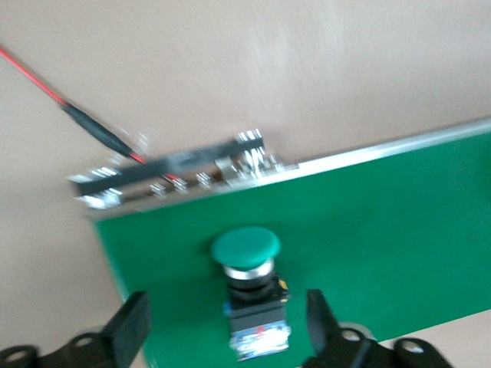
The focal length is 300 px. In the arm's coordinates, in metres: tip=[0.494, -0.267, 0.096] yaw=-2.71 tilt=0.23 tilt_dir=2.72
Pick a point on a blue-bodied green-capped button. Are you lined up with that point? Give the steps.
Blue-bodied green-capped button: pixel (242, 248)
Where the gripper would land: (225, 275)
Gap right in the image ≈ 0.011 m
Gap up in the image ≈ 0.018 m
Image right, in the arm's axes = (cos(yaw), sin(yaw)) = (cos(-2.71), sin(-2.71)) = (-0.908, -0.418)
Image up, in the arm's axes = (-sin(yaw), cos(yaw)) = (0.418, -0.908)
Move = gap right * image right + gap up * image up = 0.011 * (-0.908, -0.418) + 0.018 * (0.418, -0.908) = (-0.002, -0.021) m
New position = tip + move = (0.494, -0.267) + (-0.002, -0.021) = (0.492, -0.288) m
Distance to move = sqrt((-0.002)^2 + (-0.021)^2) = 0.021 m
Lined up (within 0.02 m)? 0.021 >= 0.02, so no
